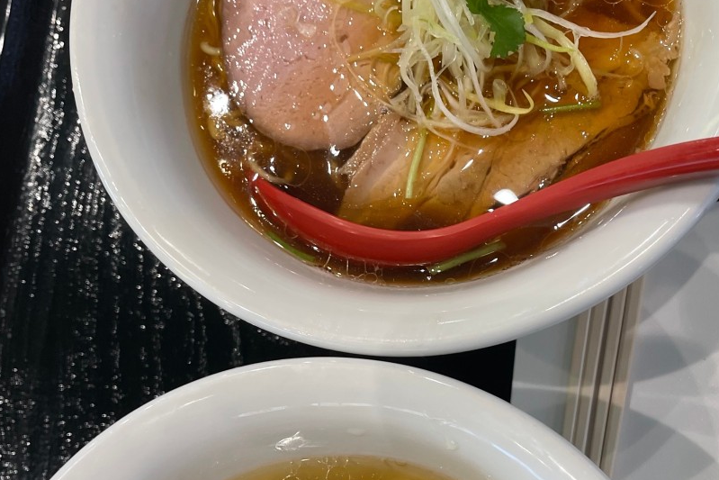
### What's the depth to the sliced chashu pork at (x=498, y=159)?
32.7 centimetres.

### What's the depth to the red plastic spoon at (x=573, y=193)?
30.5 centimetres.

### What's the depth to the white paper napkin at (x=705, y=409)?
34.7 centimetres.

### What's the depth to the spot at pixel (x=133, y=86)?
30.7 centimetres.

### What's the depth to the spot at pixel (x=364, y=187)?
33.6 centimetres.

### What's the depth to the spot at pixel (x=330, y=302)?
29.2 centimetres.

